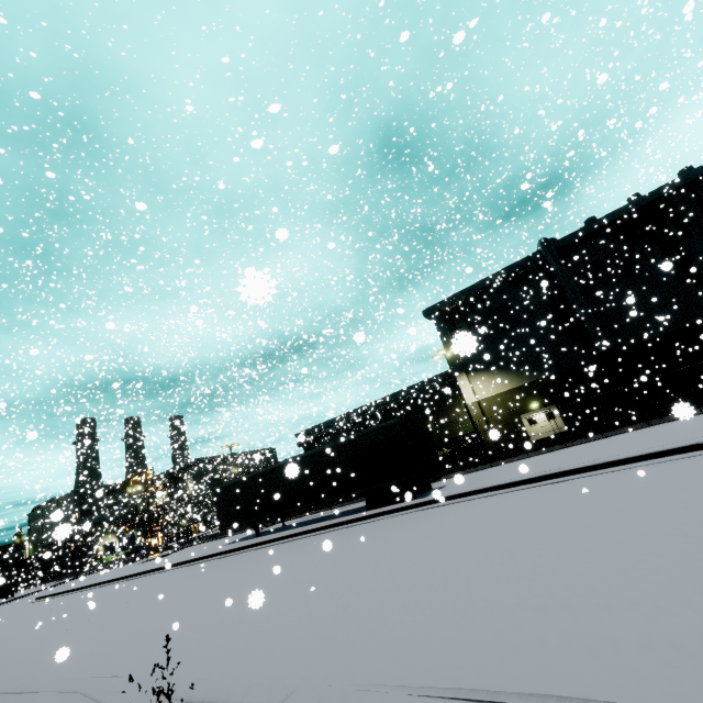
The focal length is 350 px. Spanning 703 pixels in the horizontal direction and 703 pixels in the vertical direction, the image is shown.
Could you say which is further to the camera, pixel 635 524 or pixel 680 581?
pixel 635 524

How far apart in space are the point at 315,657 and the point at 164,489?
57.8 metres

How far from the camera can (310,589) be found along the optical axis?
7867 mm

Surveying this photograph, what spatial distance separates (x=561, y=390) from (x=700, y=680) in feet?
106

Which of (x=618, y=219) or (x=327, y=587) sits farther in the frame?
(x=618, y=219)

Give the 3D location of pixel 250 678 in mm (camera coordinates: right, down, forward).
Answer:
(-1314, 4271, 4594)

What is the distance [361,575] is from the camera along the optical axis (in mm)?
7719

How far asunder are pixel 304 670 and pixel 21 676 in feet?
28.8

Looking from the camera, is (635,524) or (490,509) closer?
(635,524)

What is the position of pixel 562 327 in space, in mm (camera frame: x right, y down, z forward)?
(18413, -2057, 30609)

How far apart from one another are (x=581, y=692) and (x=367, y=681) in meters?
2.08

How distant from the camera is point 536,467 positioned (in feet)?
45.8

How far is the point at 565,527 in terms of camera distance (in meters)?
6.63

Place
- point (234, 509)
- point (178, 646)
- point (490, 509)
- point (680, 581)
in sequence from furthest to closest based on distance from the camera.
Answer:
point (234, 509)
point (490, 509)
point (178, 646)
point (680, 581)

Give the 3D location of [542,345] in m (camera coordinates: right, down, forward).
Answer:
(17.30, -0.55, 31.91)

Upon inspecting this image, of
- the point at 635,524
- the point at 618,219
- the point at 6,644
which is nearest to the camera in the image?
the point at 635,524

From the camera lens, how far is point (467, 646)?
3785 millimetres

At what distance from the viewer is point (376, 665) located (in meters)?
3.97

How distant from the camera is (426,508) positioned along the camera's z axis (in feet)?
45.7

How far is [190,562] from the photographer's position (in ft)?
67.3

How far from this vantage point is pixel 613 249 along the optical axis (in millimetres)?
29875

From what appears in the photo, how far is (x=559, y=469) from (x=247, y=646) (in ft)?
34.3

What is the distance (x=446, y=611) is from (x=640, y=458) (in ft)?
28.7
